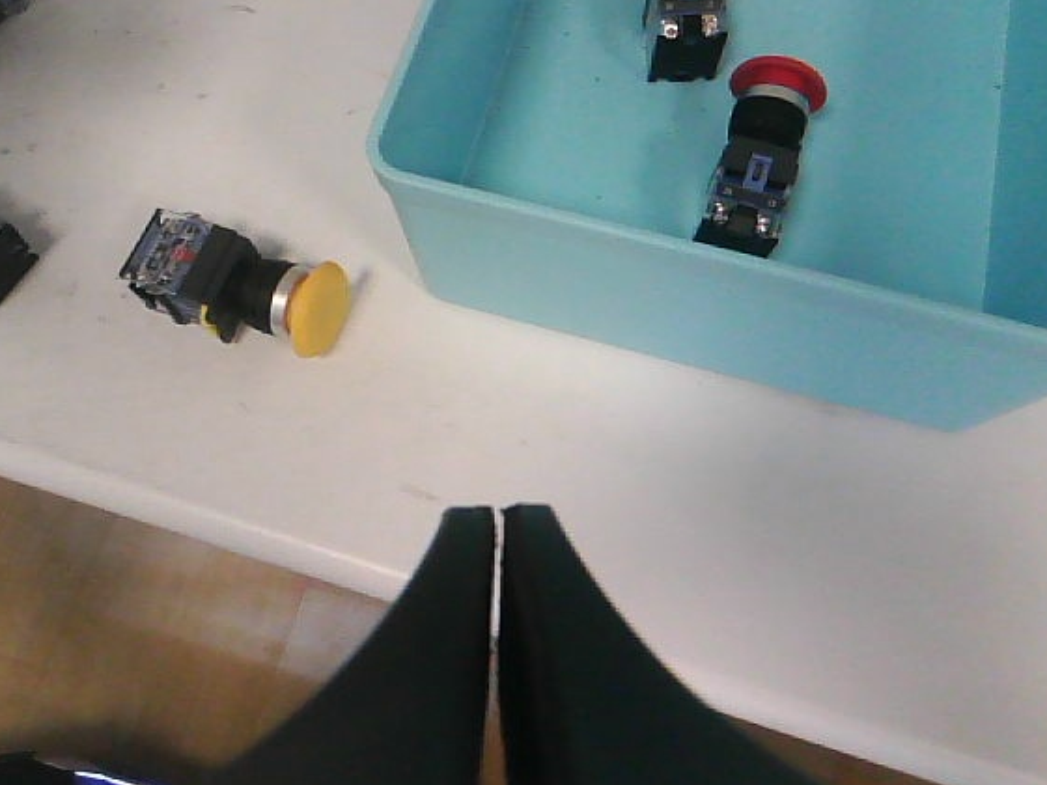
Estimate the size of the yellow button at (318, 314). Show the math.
Real size ≈ 3.6 cm
Edge pixels: (318, 267), (318, 355)
Size in pixels = 355 - 267 = 88 px
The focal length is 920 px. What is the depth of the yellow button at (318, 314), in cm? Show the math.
Depth = focal length * real size / size in pixels = 920 * 3.6 / 88 = 37.6 cm
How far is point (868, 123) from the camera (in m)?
0.418
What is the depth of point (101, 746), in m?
1.022
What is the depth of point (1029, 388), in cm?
30.1
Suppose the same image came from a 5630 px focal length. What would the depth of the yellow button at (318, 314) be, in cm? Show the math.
Depth = focal length * real size / size in pixels = 5630 * 3.6 / 88 = 230.3 cm
